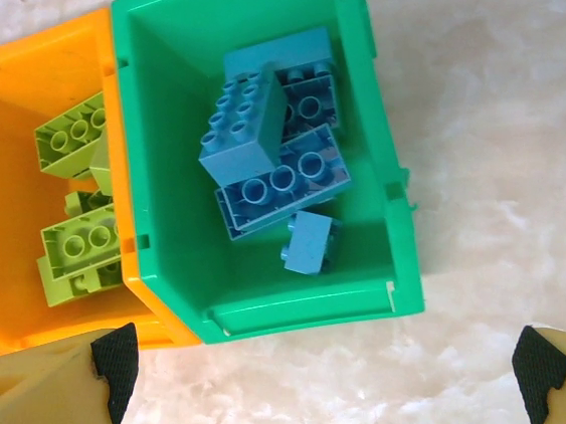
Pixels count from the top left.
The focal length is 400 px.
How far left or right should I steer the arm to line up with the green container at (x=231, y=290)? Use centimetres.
The left/right displacement of the green container at (x=231, y=290) relative to the tool tip is 5.2cm to the left.
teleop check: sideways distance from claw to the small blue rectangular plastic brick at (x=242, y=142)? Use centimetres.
The horizontal offset in the image from the tool tip to the small blue rectangular plastic brick at (x=242, y=142) is 3.5cm to the left.
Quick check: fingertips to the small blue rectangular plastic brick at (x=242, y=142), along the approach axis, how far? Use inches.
Counting only the direction the gripper points, the small blue rectangular plastic brick at (x=242, y=142) is ahead of the jaw tips by 4.0in.
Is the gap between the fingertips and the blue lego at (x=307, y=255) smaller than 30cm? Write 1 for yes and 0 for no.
1
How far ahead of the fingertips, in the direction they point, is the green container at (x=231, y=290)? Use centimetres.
The axial distance from the jaws to the green container at (x=231, y=290) is 11.4cm.
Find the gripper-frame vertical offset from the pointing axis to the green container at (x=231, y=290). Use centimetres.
The up/down offset of the green container at (x=231, y=290) from the tool axis, in the end effector's frame, is 7.5cm down.
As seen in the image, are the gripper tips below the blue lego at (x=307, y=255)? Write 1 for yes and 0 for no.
1.
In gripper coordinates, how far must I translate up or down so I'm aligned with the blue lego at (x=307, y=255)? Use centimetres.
The up/down move of the end effector in its own frame that lines it up with the blue lego at (x=307, y=255) is 4.4cm down.
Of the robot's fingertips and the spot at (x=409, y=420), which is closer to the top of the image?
The robot's fingertips are nearer the top of the image than the spot at (x=409, y=420).
